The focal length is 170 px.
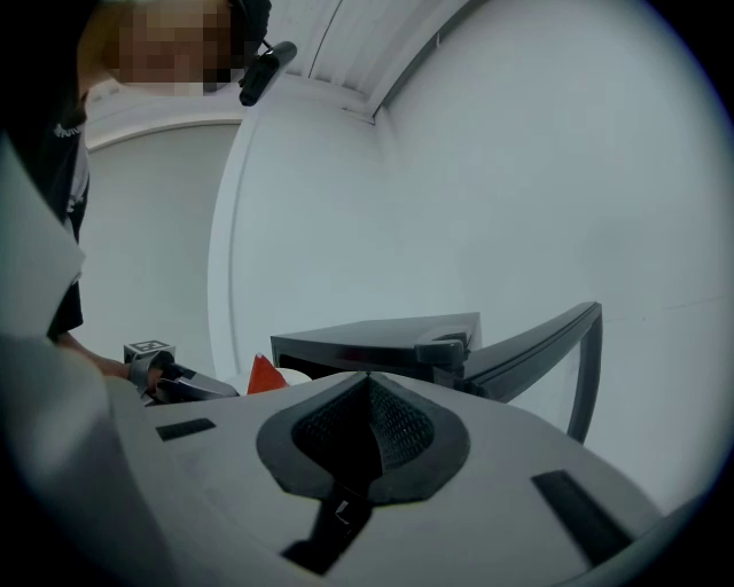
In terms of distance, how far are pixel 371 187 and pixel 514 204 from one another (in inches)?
32.38

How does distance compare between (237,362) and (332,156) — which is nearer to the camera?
(237,362)

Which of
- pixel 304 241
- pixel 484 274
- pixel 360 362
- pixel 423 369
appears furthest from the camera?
pixel 304 241

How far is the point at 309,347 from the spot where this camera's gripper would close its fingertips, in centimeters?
13.4

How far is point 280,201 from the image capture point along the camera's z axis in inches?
30.42

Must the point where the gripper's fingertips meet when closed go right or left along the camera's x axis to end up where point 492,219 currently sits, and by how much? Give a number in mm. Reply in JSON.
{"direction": "right", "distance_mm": 510}

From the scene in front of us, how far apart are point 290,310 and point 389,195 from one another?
93.7 centimetres

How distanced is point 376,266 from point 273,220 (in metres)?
0.584

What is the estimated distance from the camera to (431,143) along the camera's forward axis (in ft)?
2.580

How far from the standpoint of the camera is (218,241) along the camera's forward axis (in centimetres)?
61.1

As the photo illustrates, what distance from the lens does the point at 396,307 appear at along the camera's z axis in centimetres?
96.5

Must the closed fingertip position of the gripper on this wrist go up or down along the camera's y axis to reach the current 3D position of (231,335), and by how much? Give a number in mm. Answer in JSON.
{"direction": "down", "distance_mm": 138}

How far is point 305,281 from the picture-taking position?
77.8 centimetres

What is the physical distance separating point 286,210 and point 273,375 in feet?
2.762

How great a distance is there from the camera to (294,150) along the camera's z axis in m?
0.837

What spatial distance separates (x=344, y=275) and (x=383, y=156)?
0.980m

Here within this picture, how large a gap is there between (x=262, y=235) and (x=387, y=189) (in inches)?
32.90

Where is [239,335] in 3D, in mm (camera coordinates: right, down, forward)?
(-550, 193, 617)

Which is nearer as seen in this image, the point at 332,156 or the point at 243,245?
the point at 243,245

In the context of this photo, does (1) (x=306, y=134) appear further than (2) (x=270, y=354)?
Yes

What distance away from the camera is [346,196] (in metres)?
0.941

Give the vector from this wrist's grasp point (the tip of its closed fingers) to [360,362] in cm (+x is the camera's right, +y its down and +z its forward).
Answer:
(-0.2, 1.6, 4.9)

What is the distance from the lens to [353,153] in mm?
1019

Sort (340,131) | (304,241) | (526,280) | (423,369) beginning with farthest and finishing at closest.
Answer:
(340,131), (304,241), (526,280), (423,369)

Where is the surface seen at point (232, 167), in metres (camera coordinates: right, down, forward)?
(-0.730, -0.646, 0.660)

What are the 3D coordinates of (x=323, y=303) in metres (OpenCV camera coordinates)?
(-0.216, 0.065, 0.800)

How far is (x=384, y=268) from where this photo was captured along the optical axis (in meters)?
0.971
